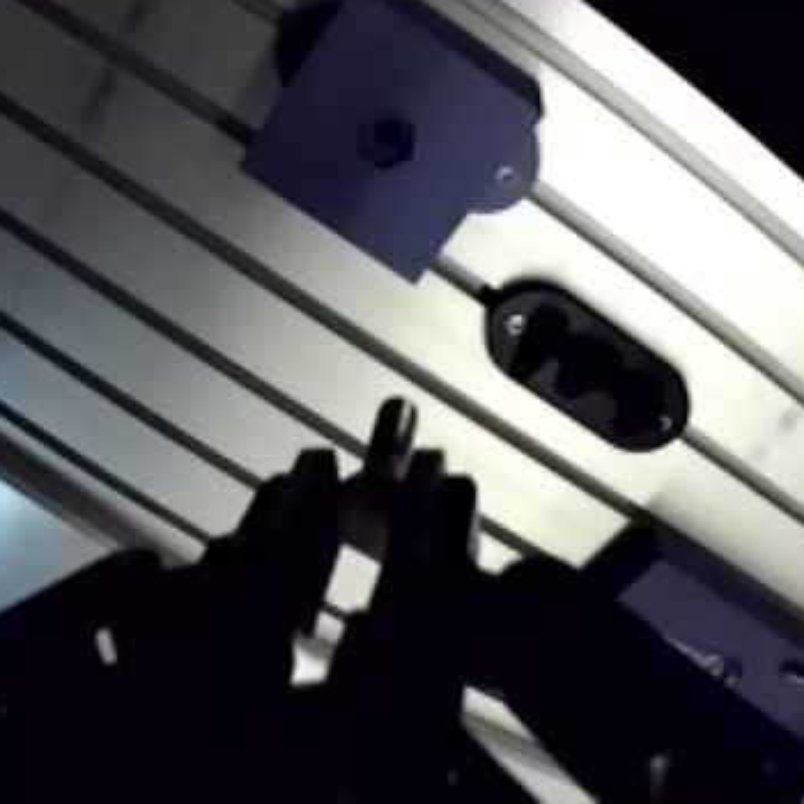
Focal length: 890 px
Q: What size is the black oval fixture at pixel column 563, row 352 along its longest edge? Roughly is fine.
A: 11 cm end to end.
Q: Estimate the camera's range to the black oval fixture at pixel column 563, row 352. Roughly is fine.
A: Close to 37 cm.
